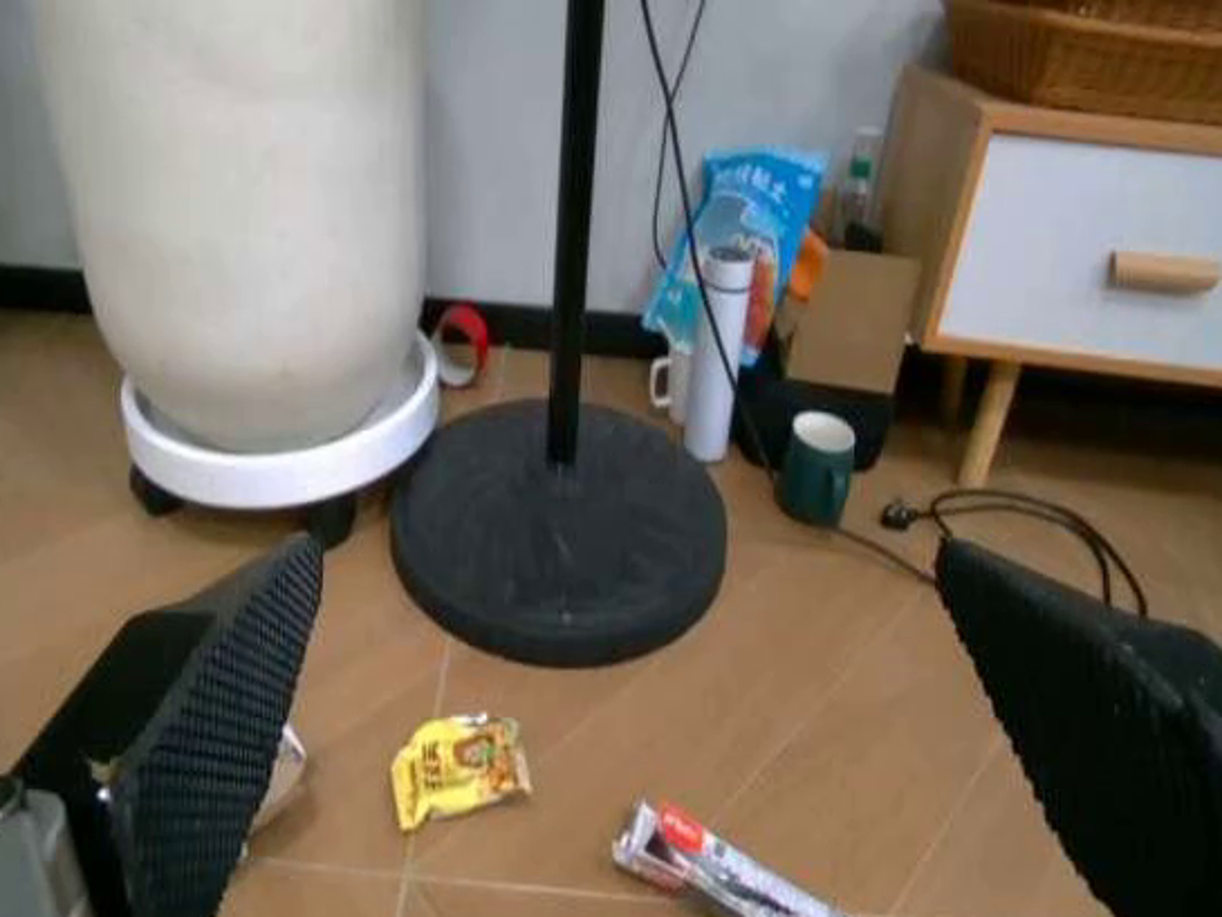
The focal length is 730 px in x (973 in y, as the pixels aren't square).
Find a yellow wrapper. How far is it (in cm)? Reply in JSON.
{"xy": [460, 763], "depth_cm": 68.2}
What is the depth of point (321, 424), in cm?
84.2
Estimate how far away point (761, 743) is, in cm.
73.0
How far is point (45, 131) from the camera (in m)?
1.20
